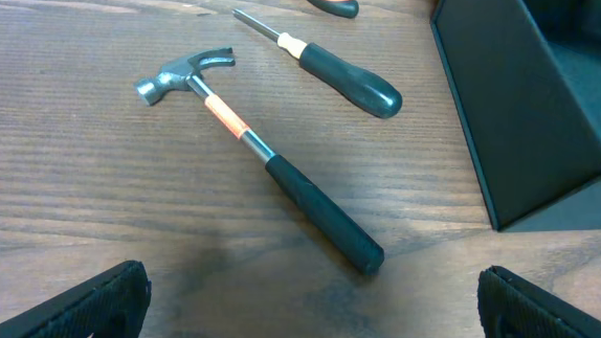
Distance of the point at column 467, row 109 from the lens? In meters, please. The depth is 0.221 m.
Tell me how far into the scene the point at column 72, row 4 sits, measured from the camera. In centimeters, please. 26.4 cm, roughly.
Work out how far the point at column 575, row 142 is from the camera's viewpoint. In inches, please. It's 5.5 in away.
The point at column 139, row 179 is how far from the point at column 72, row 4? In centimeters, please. I get 16.9 cm.
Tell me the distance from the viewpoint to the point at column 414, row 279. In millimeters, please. The depth is 175 mm.
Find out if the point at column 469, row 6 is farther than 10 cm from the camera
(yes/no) yes
